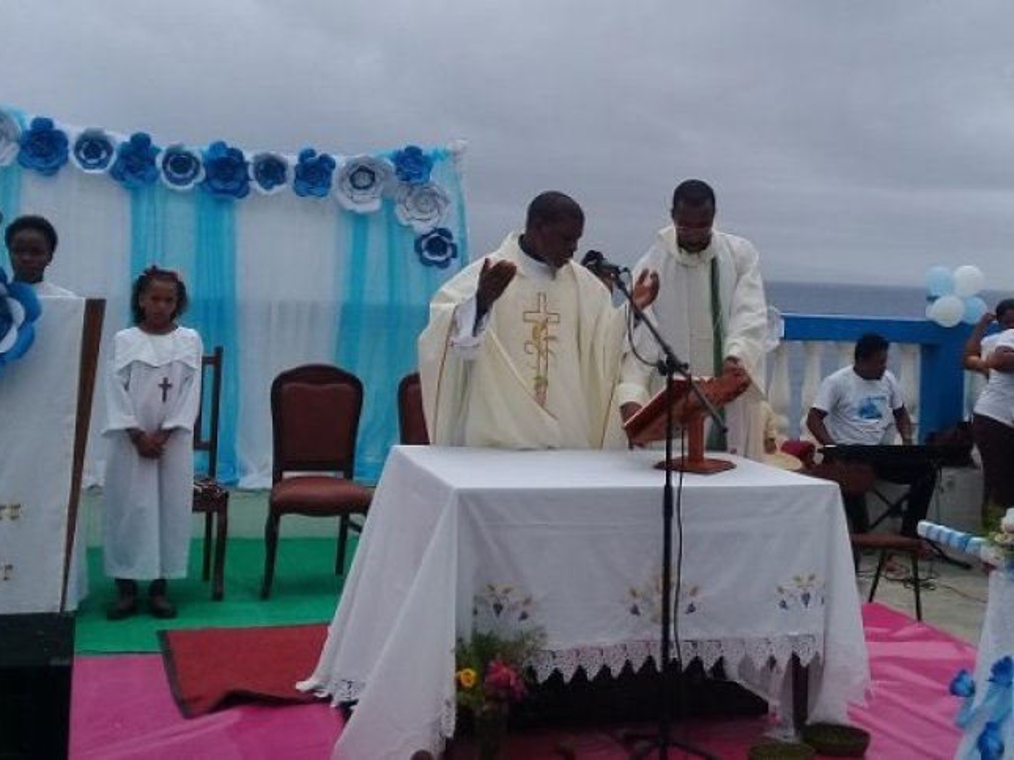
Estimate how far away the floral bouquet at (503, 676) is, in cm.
435.2
